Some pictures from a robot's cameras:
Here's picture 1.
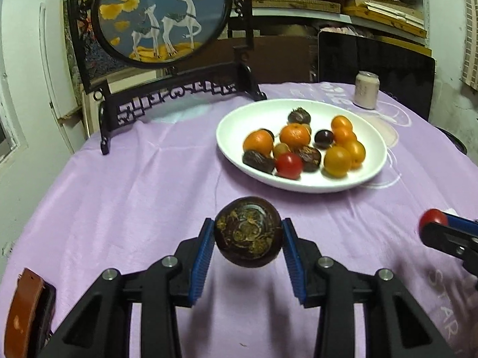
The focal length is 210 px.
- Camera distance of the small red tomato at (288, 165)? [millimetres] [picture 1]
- 232 mm
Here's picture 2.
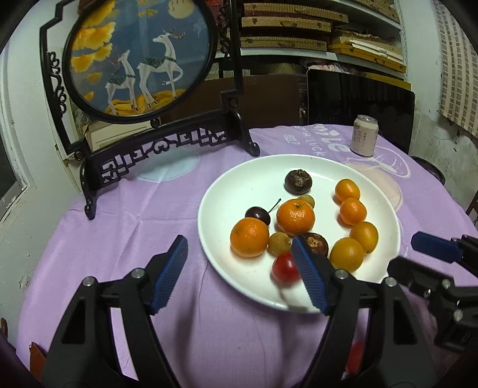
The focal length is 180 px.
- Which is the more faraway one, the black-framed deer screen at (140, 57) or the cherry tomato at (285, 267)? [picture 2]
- the black-framed deer screen
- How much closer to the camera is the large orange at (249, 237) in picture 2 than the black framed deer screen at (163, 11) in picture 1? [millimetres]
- 132 mm
